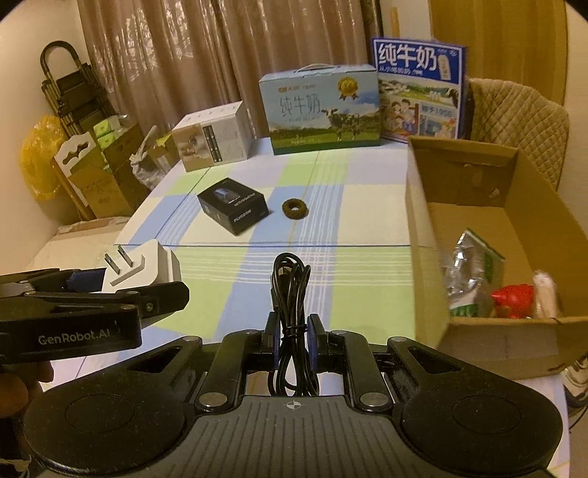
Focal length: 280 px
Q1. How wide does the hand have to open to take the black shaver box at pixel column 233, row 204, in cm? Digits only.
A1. 9.6

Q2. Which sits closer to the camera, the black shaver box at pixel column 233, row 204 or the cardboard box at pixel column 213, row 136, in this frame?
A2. black shaver box

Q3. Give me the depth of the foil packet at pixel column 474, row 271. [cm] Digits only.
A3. 28.5

